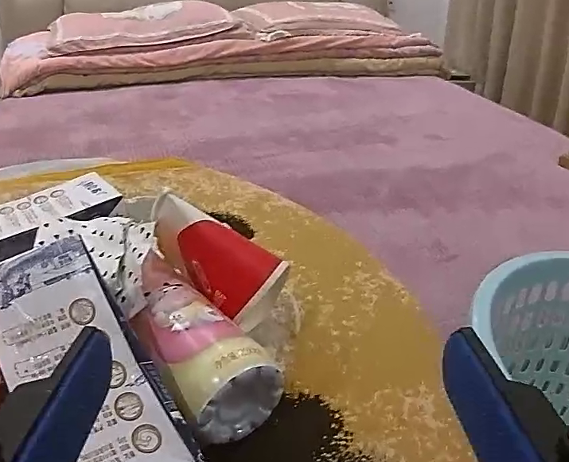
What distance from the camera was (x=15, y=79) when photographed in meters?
1.41

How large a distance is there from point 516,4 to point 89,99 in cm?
195.4

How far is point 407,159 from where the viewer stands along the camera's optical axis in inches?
41.19

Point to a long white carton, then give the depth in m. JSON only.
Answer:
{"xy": [116, 433], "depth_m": 0.164}

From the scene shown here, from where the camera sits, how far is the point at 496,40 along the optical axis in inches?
85.13

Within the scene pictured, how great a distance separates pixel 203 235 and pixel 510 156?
1071 mm

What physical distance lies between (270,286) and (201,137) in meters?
0.90

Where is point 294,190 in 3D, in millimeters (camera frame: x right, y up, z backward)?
(19, 73, -884)

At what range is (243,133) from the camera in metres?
1.14

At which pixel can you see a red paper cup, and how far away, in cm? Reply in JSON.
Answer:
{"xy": [222, 264], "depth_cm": 24.7}

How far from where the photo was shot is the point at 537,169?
1.06m

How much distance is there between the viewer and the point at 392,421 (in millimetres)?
227

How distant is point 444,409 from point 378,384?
0.123 ft

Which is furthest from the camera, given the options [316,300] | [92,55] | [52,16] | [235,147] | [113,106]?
[52,16]

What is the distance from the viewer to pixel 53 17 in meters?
1.79

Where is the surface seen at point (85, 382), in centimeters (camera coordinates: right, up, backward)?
(-4.3, -3.3, -9.7)

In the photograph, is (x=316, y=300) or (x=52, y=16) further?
(x=52, y=16)

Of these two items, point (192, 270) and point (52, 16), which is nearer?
point (192, 270)

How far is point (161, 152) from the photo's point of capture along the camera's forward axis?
101.9cm

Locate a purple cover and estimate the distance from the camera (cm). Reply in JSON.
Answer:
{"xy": [362, 148], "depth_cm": 108.8}
